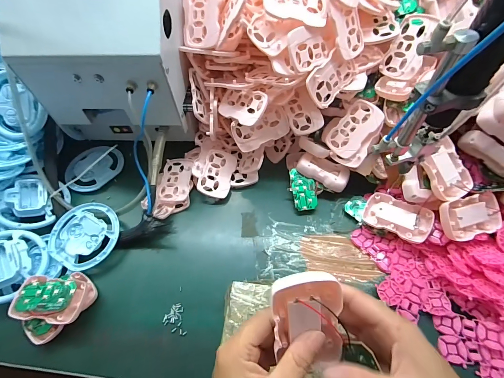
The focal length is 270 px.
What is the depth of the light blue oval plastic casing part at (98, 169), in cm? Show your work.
Opposite edges: (69, 187), (119, 150)
Actual size ~ 11.7 cm
Size in the image = sqrt((119 - 69)**2 + (187 - 150)**2) = 62 px
Depth = focal length * actual size / size in the image = 270 * 11.7 / 62 = 51.0 cm
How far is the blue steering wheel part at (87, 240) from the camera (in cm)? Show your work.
Opposite edges: (49, 236), (119, 236)
Actual size ~ 10.6 cm
Size in the image = 119 - 49 = 70 px
Depth = focal length * actual size / size in the image = 270 * 10.6 / 70 = 40.9 cm
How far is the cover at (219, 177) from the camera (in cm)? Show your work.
Opposite edges: (226, 152), (209, 196)
Actual size ~ 8.3 cm
Size in the image = sqrt((226 - 209)**2 + (196 - 152)**2) = 47 px
Depth = focal length * actual size / size in the image = 270 * 8.3 / 47 = 47.7 cm
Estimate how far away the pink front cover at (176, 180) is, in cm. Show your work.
Opposite edges: (175, 158), (175, 202)
Actual size ~ 7.5 cm
Size in the image = 202 - 158 = 44 px
Depth = focal length * actual size / size in the image = 270 * 7.5 / 44 = 46.0 cm
